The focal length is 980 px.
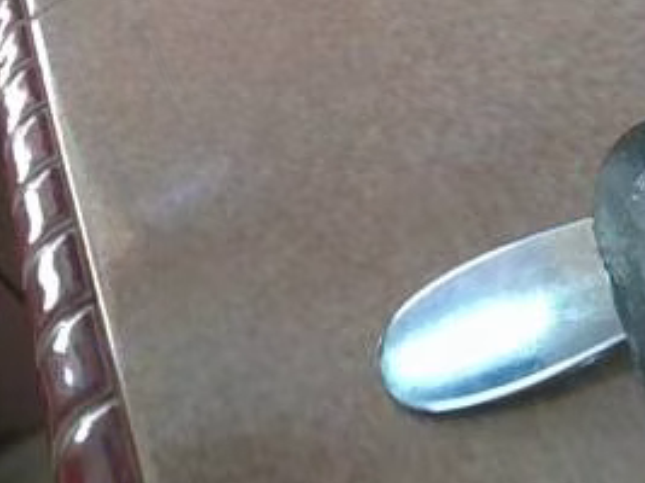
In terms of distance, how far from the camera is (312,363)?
0.12 metres

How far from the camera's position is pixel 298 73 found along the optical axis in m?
0.16

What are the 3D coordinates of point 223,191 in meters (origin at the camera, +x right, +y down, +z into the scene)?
(-0.015, -0.008, 0.150)

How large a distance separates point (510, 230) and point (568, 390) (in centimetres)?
2.3

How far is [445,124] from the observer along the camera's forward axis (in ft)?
0.46

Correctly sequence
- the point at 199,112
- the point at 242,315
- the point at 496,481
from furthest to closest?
the point at 199,112, the point at 242,315, the point at 496,481

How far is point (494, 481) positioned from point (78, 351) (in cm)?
6.5

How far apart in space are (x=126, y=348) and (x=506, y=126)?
0.199 ft

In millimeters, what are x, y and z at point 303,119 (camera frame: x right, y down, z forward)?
(-3, -19, 153)

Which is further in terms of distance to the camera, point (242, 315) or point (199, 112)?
point (199, 112)

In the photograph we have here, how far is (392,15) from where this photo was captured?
0.16 meters

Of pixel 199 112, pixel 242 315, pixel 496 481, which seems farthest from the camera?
pixel 199 112

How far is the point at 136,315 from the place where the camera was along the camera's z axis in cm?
14.2

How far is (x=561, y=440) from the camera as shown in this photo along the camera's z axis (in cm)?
10.5

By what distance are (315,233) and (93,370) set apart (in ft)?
0.12

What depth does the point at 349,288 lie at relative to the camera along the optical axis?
0.13 meters

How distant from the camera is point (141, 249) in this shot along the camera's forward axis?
0.490 ft

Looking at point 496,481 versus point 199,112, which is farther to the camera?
point 199,112

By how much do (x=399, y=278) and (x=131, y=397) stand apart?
0.04 metres

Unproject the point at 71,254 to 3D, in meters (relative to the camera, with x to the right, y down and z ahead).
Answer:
(-0.041, 0.002, 0.156)

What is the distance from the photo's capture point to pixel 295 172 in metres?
0.14

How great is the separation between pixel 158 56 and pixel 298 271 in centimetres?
6.8
